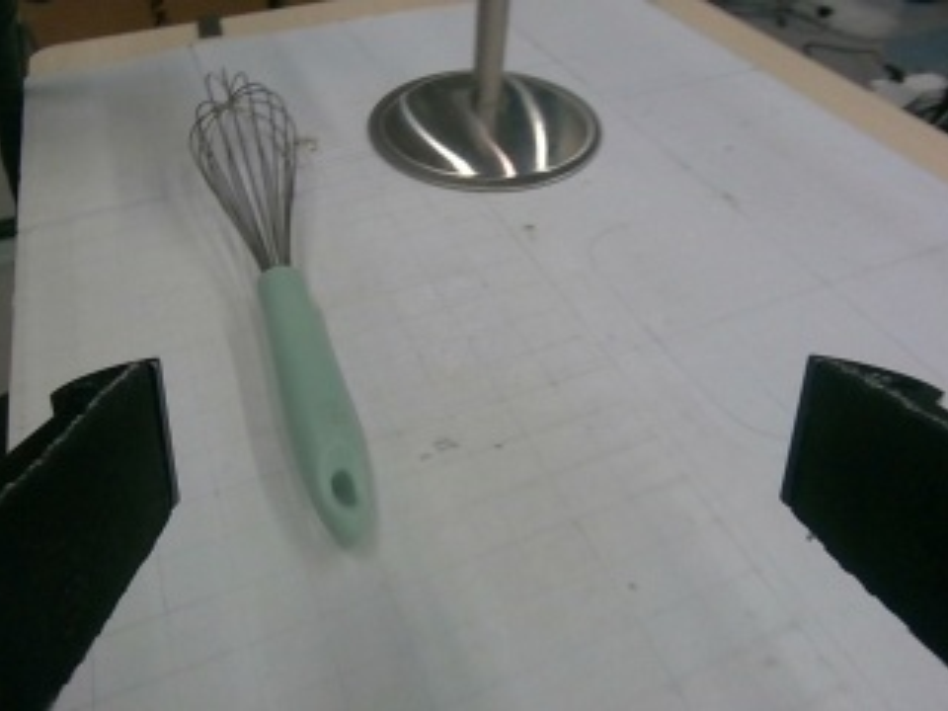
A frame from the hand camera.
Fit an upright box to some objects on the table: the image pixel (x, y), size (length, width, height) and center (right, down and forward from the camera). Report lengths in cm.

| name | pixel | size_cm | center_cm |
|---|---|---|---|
| whisk with green handle | [244, 143] | [37.1, 6.3, 2.4] | [-11.2, -7.2, 32.4] |

